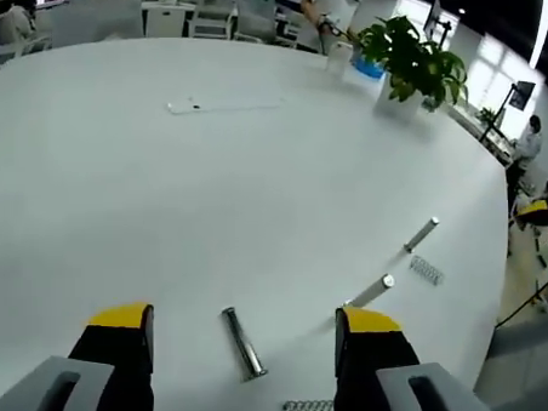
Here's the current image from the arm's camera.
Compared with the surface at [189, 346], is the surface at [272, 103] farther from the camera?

Yes.

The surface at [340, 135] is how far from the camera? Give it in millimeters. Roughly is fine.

491

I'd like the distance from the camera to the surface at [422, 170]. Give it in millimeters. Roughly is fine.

518

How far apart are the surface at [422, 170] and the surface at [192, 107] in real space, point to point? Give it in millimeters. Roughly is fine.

504

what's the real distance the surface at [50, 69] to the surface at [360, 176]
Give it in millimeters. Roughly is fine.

749

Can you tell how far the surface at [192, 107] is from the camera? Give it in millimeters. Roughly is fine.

399

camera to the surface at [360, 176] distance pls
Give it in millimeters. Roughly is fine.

402

